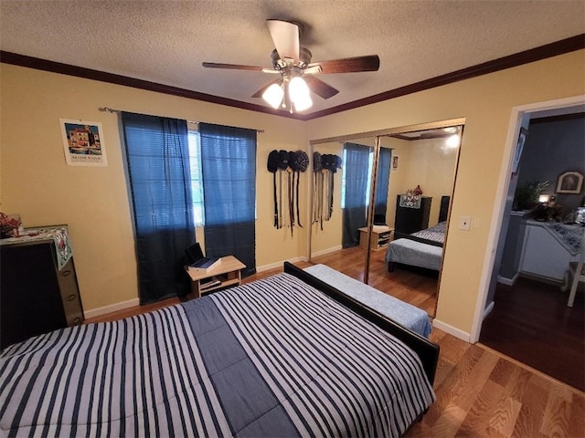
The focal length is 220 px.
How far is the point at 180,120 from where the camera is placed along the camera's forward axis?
2438 mm

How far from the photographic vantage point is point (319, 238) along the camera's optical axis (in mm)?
3789

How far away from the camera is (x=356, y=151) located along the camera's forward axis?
303 centimetres

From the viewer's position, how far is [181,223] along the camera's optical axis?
2619 mm

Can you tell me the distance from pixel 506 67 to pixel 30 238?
149 inches

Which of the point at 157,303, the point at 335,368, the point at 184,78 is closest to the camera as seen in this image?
the point at 335,368

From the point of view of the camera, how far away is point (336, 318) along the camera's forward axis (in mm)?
1436

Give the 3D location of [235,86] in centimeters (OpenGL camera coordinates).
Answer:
(-60, 141, -235)

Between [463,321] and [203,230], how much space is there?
2.99 meters

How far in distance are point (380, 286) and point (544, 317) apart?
1.65 metres

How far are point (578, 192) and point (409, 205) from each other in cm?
258

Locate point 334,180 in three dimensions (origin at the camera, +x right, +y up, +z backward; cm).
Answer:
(65, 61, -346)

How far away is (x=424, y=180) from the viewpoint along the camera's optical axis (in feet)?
8.11

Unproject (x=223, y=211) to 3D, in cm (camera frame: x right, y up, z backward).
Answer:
(-91, 10, -292)

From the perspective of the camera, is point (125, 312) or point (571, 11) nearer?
point (571, 11)

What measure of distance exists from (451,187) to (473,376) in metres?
1.58

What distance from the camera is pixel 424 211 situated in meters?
2.50

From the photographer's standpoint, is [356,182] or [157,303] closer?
[157,303]

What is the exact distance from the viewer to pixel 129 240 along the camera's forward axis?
7.95 feet

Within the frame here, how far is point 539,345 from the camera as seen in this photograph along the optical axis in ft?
6.61

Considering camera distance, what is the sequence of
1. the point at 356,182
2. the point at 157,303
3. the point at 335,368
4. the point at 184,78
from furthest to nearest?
the point at 356,182 → the point at 157,303 → the point at 184,78 → the point at 335,368

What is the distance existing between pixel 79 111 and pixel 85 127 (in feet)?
0.44

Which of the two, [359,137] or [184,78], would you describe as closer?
[184,78]
